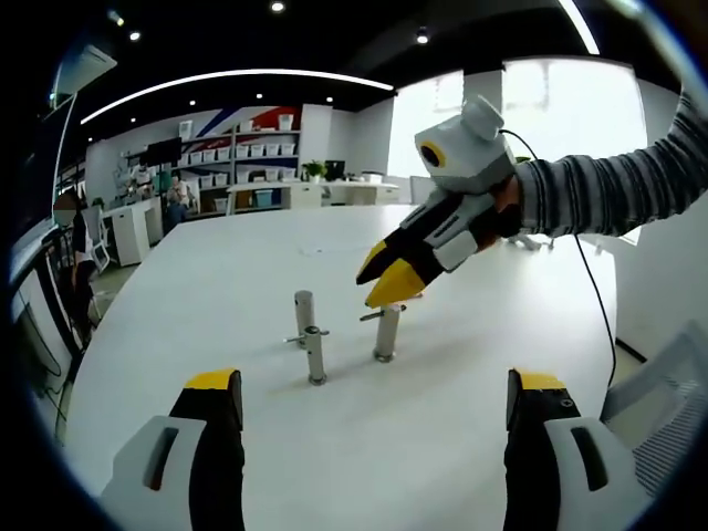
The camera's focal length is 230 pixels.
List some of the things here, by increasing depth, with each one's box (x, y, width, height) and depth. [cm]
metal cylinder: [304, 326, 22, 60], 17.8 cm
metal cylinder: [294, 290, 20, 58], 22.8 cm
metal cylinder: [373, 304, 29, 59], 23.2 cm
green potted plant: [302, 160, 25, 23], 314.6 cm
white storage bin: [236, 144, 13, 14], 399.2 cm
white storage bin: [250, 144, 14, 13], 414.8 cm
white storage bin: [279, 114, 15, 17], 430.1 cm
white storage bin: [266, 144, 14, 12], 431.6 cm
white storage bin: [266, 168, 13, 13], 448.9 cm
white storage bin: [281, 168, 15, 13], 462.7 cm

